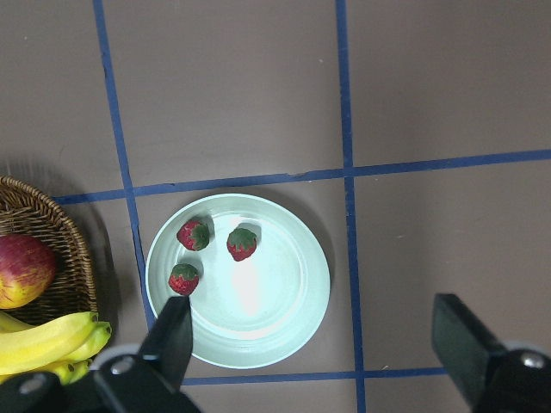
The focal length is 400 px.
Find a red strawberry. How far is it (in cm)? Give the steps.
Pixel: (242, 240)
Endpoints: (241, 228), (241, 260)
Size in the image = 260 - 228 = 32 px
Actual size ≈ 3.3 cm
Distance = focal length × actual size / size in the image = 400 × 3.3 / 32 = 41.2 cm
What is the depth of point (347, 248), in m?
0.43
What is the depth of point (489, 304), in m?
0.44
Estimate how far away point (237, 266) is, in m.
0.44
